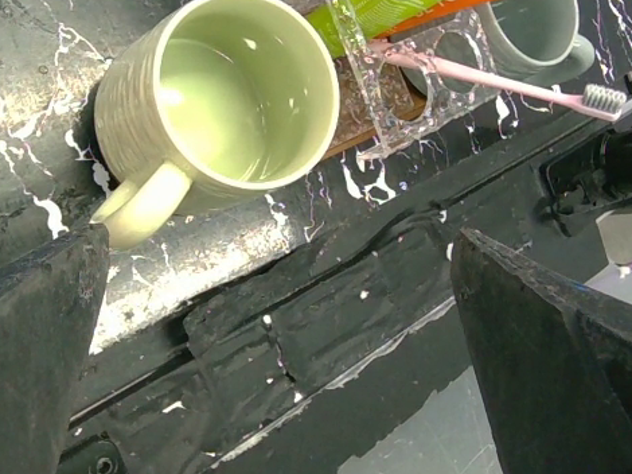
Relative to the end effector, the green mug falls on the left.
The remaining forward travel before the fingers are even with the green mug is 161 mm.
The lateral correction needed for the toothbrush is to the right.
